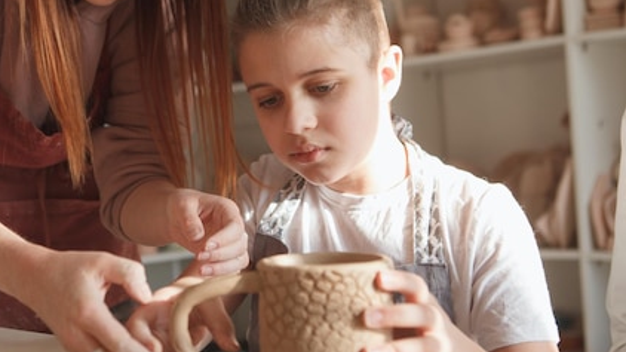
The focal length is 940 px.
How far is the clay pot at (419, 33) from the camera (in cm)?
291.6
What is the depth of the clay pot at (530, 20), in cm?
260.4
